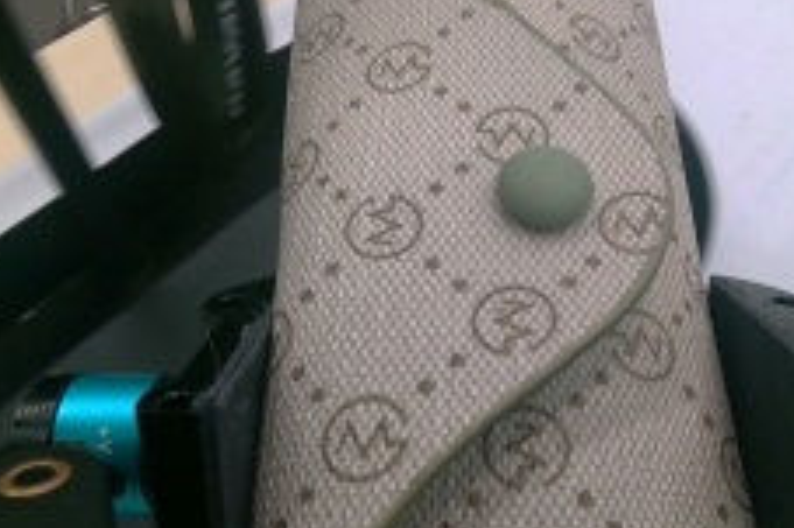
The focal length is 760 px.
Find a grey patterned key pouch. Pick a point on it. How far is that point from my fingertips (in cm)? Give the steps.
Where the fingertips would meet: at (498, 375), depth ≈ 11.4 cm
Grey patterned key pouch: at (501, 522), depth ≈ 7.7 cm
Forward = object depth - fingertip depth = 7.7 - 11.4 = -3.7 cm
Right of the fingertips ≈ -0.3 cm
Down from the fingertips ≈ 1.2 cm
Total distance = √(forward² + right² + down²) = √((-3.7)² + (-0.3)² + 1.2²) = 3.9 cm
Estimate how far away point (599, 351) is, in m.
0.083
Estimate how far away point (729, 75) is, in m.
0.285
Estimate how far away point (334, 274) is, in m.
0.085
